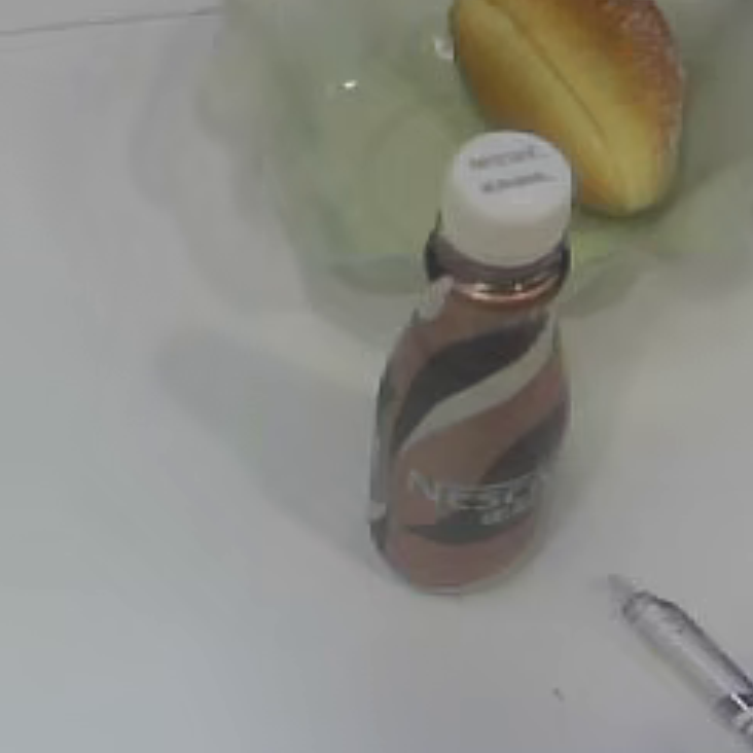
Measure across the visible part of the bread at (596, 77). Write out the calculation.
Real span ≈ 6.7 cm
Edges: (500, 126), (671, 40)
Apparent span = √((671 − 500)² + (126 − 40)²) = 191 px
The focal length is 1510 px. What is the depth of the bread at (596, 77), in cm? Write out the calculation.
Distance = focal length × real span ÷ apparent span = 1510 × 6.7 ÷ 191 = 53.0 cm
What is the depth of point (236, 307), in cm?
56.0
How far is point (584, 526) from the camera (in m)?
0.508
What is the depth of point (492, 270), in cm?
37.9
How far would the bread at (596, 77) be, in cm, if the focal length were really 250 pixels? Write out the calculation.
Distance = focal length × real span ÷ apparent span = 250 × 6.7 ÷ 191 = 8.8 cm
